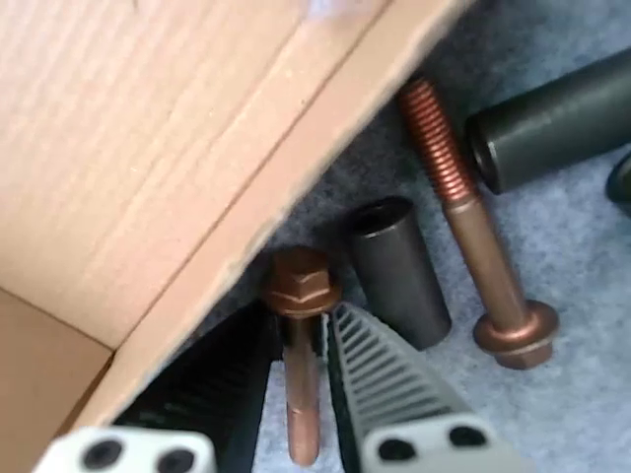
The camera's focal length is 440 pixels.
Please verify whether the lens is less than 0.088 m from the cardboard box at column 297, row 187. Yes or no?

Yes

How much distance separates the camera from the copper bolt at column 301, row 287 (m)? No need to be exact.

0.10 m

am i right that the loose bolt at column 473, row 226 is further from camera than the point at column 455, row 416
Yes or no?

Yes

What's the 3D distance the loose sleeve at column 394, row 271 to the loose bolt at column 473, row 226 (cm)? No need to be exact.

2 cm

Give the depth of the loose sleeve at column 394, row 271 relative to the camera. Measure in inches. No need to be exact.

4 in

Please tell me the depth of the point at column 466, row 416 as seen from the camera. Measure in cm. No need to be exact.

8 cm

